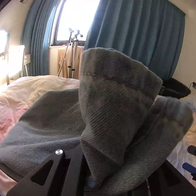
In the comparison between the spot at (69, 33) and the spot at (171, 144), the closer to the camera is the spot at (171, 144).
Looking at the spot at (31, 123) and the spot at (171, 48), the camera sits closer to the spot at (31, 123).
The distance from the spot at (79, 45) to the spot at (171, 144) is 161.3 cm.
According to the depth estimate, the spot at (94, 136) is 5.2 cm from the camera.
